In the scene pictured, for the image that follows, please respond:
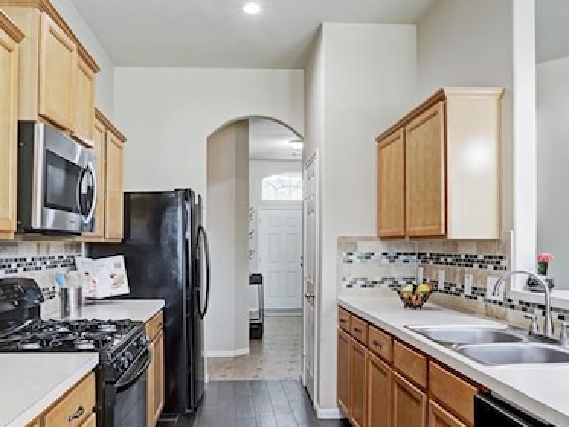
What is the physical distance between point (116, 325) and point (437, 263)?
2119 millimetres

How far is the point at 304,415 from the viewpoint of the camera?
13.5 ft

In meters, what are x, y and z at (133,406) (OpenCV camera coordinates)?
(-0.71, 0.90, 2.59)

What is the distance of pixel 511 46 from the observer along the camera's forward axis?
2.77 metres

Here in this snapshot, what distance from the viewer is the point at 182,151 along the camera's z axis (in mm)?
5107

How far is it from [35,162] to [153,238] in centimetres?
210

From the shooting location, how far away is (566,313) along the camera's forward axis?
2.23 meters

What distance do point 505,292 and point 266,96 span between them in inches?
123

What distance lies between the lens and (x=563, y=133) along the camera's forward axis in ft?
15.4

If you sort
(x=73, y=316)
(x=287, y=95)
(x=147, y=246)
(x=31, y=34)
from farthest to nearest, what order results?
(x=287, y=95) > (x=147, y=246) > (x=73, y=316) > (x=31, y=34)

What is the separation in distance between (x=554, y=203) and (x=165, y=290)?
3.32 metres

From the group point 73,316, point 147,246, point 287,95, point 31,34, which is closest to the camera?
point 31,34

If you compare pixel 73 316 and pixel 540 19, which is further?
pixel 540 19

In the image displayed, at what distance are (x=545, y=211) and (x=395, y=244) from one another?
1.57 meters

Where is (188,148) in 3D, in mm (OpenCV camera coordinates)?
(-873, -587, 5106)

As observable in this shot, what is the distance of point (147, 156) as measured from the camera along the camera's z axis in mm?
5098

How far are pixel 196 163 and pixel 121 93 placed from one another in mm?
932

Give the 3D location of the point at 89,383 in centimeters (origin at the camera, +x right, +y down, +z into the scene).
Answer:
(-71, 62, 202)

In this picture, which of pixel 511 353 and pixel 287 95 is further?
pixel 287 95

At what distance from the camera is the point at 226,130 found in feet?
20.6

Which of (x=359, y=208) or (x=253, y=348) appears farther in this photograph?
(x=253, y=348)

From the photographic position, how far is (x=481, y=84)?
10.2 feet

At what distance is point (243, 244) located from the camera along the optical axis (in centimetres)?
629
